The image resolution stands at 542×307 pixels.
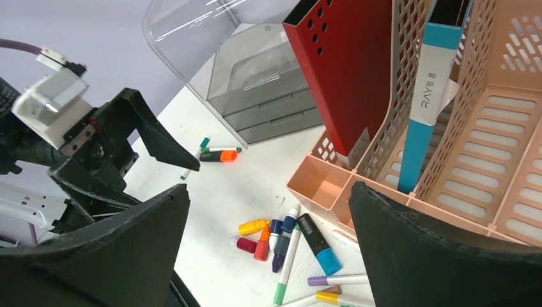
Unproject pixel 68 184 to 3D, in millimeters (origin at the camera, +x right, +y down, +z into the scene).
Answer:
(-184, 26, 248)

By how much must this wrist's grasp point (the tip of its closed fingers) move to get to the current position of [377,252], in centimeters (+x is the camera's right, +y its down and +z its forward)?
(4.4, 2.2, -3.7)

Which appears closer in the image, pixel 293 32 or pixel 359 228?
pixel 359 228

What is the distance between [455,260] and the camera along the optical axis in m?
0.064

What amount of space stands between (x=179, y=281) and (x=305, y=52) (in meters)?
0.479

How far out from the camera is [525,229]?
13.00 inches

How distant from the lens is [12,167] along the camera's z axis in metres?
0.329

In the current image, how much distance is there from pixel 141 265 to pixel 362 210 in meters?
0.095

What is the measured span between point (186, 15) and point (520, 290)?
0.465 metres

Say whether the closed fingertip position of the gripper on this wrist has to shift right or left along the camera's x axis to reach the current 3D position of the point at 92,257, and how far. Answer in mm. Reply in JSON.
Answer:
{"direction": "left", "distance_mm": 44}

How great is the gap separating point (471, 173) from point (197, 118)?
653 millimetres

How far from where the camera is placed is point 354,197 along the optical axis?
0.143 m

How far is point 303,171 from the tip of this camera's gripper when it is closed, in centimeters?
29.1

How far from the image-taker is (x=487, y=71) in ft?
1.409

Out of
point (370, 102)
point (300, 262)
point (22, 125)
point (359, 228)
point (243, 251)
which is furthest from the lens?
point (243, 251)

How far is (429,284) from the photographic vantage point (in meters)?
0.075

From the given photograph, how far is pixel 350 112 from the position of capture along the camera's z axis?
34.5 centimetres

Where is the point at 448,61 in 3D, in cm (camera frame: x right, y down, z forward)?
(11.3, -6.1, 17.5)

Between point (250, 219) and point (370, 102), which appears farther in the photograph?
point (250, 219)

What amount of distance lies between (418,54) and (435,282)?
1.425 ft

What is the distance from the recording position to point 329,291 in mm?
385

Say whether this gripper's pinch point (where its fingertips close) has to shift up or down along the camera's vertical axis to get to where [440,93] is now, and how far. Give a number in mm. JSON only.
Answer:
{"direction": "up", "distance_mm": 63}

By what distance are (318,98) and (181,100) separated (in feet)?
2.274

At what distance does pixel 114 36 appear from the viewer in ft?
2.591

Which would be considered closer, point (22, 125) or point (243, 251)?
point (22, 125)

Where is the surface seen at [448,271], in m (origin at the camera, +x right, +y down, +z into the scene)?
(0.044, 0.028, 0.067)

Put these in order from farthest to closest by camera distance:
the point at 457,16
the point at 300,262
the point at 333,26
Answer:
the point at 300,262 > the point at 333,26 > the point at 457,16
